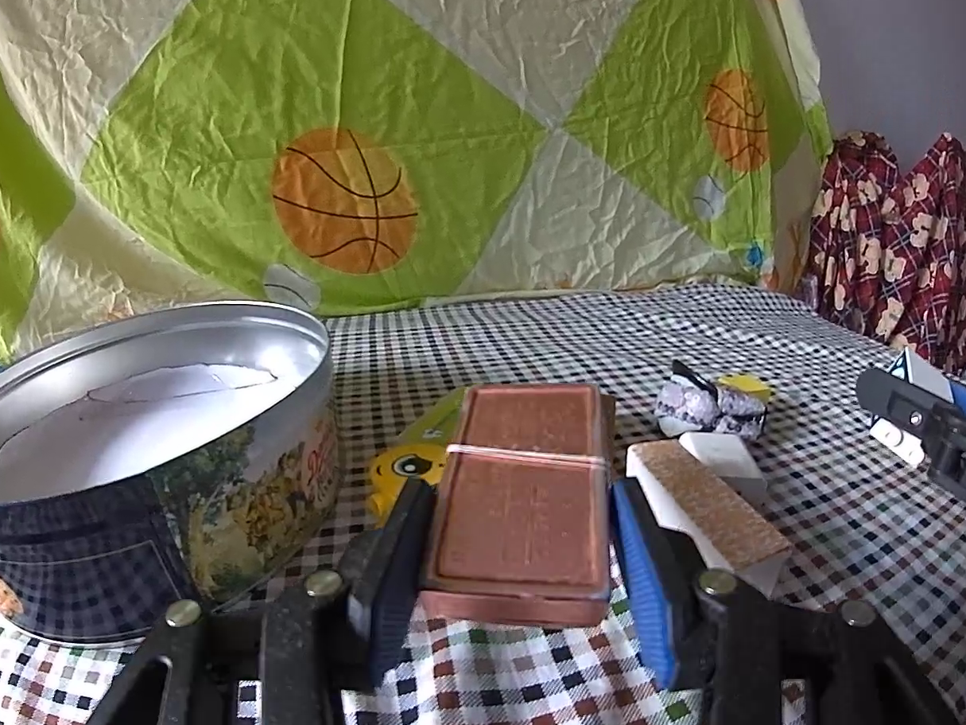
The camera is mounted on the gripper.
Question: Before I pick it up, is the copper-brown box @ (519, 535) wider than 6cm? Reply YES or NO.
Answer: NO

Question: The copper-brown box @ (519, 535) is how far from the camera?
Answer: Roughly 10.6cm.

